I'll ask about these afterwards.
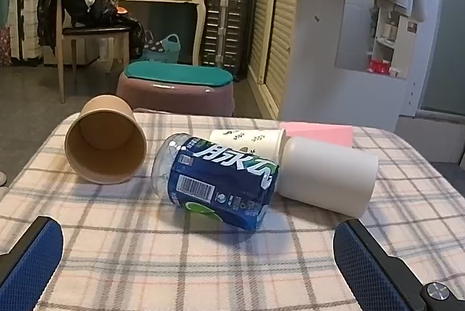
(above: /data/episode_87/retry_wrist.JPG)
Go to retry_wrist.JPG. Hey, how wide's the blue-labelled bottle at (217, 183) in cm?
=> About 6.7 cm.
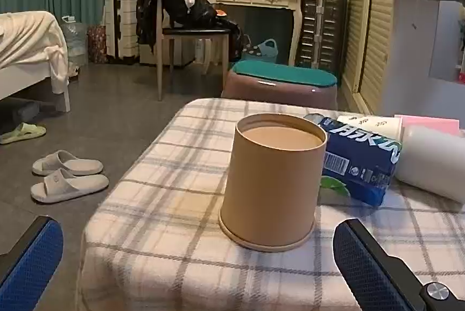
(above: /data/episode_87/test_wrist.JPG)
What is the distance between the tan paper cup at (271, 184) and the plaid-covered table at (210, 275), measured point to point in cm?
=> About 8.1 cm.
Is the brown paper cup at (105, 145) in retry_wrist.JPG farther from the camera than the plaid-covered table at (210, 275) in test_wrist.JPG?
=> Yes.
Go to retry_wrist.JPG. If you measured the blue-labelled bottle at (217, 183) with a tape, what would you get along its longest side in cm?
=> About 11.4 cm.
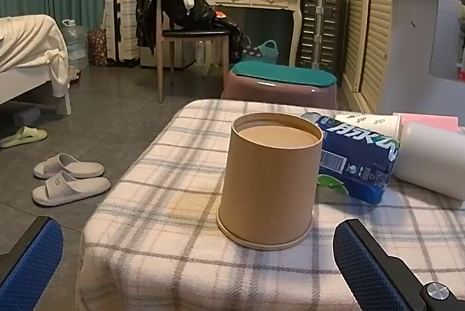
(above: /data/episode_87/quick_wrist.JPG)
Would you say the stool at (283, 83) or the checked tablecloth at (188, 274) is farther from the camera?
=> The stool.
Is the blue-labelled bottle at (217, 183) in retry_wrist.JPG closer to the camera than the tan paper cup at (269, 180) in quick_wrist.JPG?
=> No.
